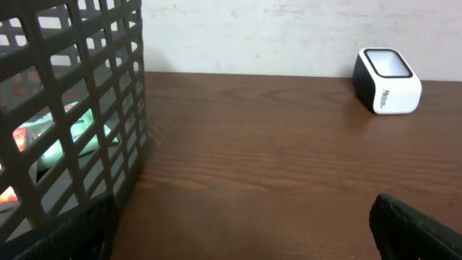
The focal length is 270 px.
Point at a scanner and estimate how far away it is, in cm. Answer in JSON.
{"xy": [386, 81], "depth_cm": 45.6}
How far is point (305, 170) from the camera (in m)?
0.353
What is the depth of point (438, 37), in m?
0.581
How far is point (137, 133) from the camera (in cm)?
31.1
